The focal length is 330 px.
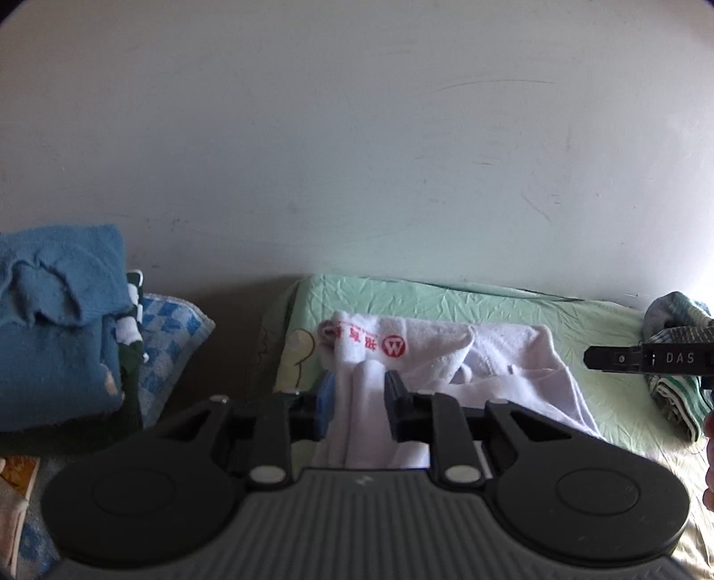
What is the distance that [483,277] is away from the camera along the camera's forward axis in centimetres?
42.3

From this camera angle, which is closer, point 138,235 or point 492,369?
point 492,369

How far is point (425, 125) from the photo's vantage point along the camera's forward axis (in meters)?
0.306

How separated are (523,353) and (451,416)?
242 mm

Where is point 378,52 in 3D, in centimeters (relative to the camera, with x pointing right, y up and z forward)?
(1.0, 23.7, 25.8)

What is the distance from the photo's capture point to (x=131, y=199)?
321mm

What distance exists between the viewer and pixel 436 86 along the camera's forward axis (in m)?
0.281

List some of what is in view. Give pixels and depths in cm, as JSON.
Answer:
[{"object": "wall", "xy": [357, 134], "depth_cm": 31.0}]

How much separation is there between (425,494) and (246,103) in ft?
1.151

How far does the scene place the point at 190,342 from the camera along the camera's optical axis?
309 millimetres

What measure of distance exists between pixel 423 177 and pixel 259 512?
1.138ft

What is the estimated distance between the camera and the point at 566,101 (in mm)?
282

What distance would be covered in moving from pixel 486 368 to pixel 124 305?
0.286 metres

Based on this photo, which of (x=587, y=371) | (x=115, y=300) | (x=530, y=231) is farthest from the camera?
(x=530, y=231)

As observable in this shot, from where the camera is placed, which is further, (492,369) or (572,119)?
(572,119)

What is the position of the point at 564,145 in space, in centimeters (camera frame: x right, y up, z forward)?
(23.3, 18.0, 31.5)

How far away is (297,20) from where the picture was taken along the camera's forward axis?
9.11 inches

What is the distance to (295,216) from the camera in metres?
0.360
